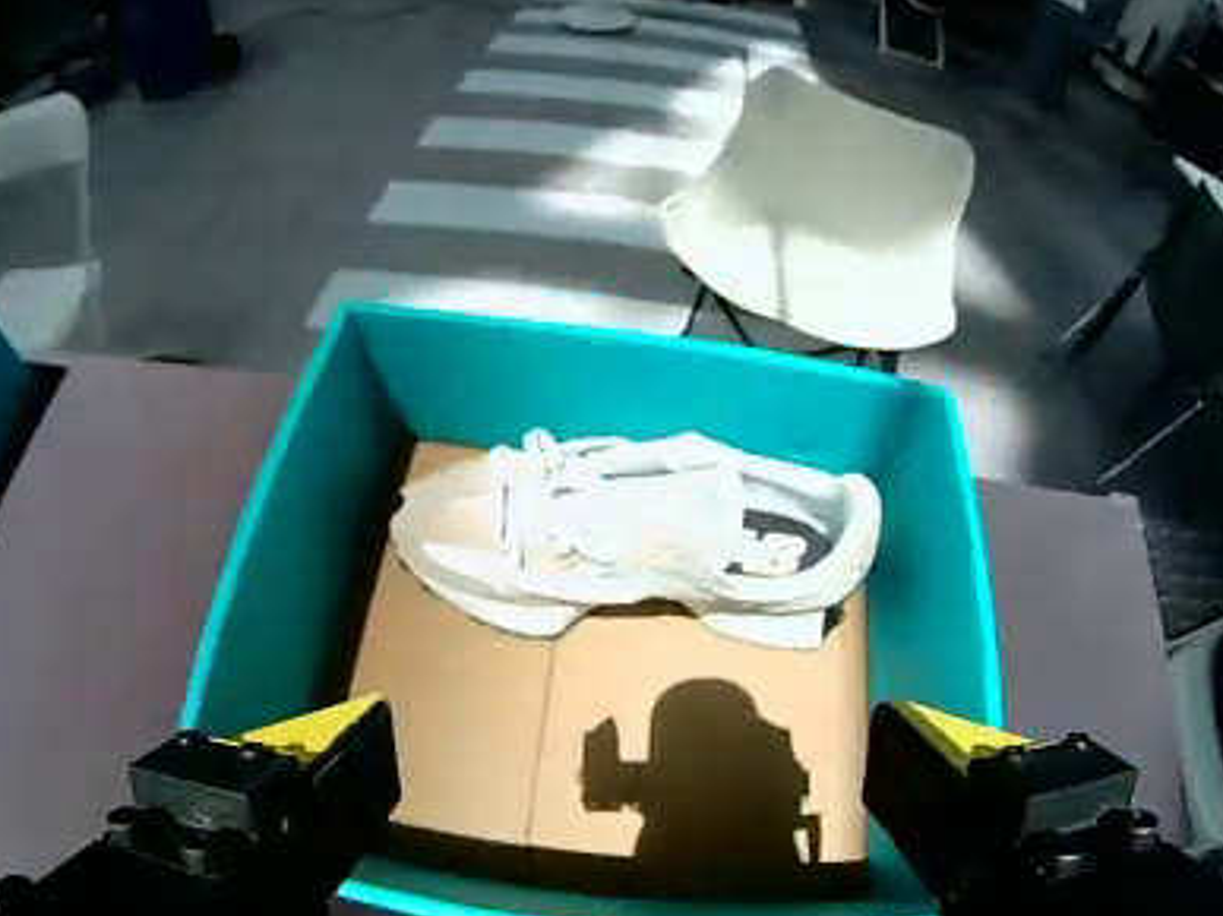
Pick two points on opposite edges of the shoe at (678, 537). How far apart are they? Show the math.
True size: about 27.4 cm
Endpoints: (393, 524), (876, 547)
Size in pixels = sqrt((876 - 393)^2 + (547 - 524)^2) = 484 px
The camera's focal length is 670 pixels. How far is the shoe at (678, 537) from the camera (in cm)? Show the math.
Distance from the camera = focal length * true size / size in pixels = 670 * 27.4 / 484 = 37.9 cm
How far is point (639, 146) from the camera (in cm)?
208.0
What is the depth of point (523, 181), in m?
1.908
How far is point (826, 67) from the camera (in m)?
2.729
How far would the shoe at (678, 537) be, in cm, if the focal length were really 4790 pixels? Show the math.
Distance from the camera = focal length * true size / size in pixels = 4790 * 27.4 / 484 = 271.2 cm
